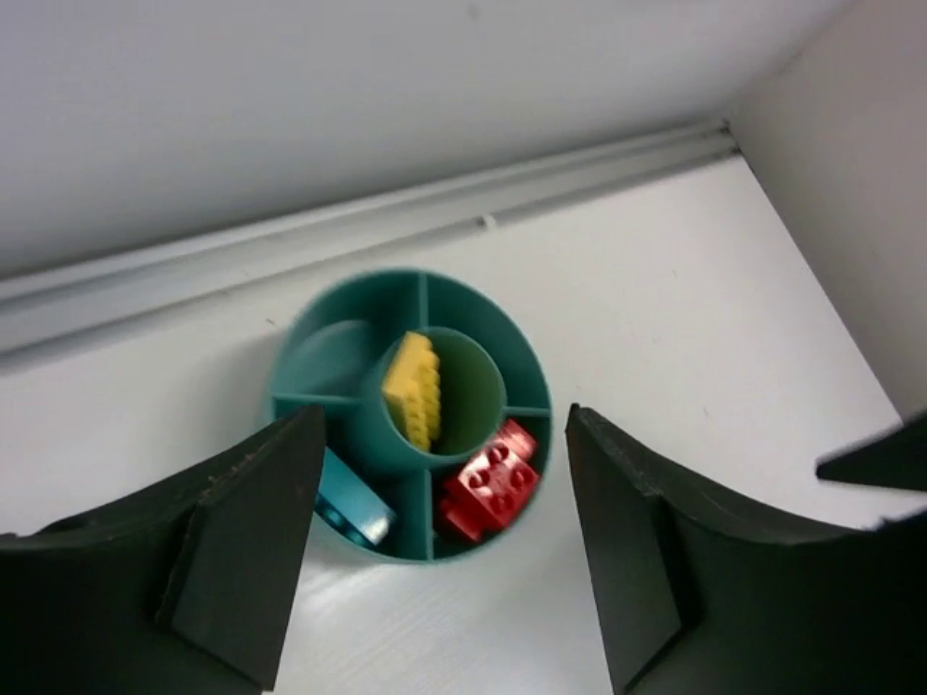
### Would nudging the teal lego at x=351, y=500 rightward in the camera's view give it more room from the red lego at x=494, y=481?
No

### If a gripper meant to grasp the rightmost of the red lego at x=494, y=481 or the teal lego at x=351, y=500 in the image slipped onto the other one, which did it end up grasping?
The teal lego

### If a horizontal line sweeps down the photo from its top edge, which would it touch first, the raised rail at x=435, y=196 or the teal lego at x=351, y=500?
The raised rail

